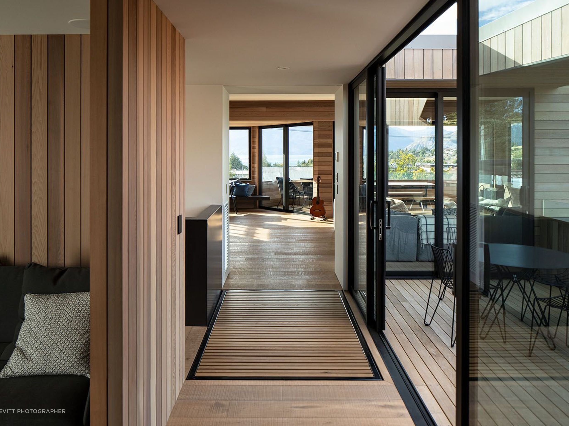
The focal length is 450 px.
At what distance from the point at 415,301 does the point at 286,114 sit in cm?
632

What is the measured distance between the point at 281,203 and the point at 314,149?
2.07 m

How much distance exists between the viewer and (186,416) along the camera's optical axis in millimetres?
2524

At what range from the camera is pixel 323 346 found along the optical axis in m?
3.55

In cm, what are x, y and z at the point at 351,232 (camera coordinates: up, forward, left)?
(-22, 504, -74)

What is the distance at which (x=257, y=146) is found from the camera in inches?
506

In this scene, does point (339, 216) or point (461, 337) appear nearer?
point (461, 337)

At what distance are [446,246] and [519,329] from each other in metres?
3.99

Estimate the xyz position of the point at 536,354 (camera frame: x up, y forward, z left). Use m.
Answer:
(-0.46, 1.48, -0.81)

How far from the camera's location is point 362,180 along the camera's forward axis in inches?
171

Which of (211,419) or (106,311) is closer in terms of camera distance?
(106,311)

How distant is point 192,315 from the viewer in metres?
3.93

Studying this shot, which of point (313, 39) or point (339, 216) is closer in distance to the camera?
point (313, 39)

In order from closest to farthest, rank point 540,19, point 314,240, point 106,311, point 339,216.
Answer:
1. point 540,19
2. point 106,311
3. point 339,216
4. point 314,240

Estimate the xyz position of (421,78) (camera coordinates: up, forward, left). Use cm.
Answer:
(147, 502, -150)

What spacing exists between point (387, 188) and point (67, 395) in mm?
4253

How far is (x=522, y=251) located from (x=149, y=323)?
1.63 m

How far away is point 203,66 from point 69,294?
8.32 ft

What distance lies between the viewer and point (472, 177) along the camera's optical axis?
1.96m

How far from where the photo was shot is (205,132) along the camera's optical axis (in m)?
5.14

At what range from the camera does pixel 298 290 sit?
5.14 m

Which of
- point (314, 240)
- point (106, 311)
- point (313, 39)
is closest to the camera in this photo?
point (106, 311)

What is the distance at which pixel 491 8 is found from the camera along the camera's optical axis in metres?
1.73
